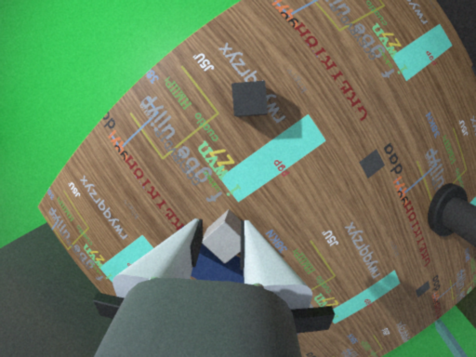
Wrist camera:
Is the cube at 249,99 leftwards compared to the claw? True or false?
false
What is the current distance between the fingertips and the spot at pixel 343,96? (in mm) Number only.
236
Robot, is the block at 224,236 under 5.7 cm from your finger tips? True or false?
false
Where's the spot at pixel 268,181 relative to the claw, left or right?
right
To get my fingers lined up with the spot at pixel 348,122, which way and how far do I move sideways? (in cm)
right 15.4
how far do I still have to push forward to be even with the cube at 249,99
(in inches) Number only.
5.0
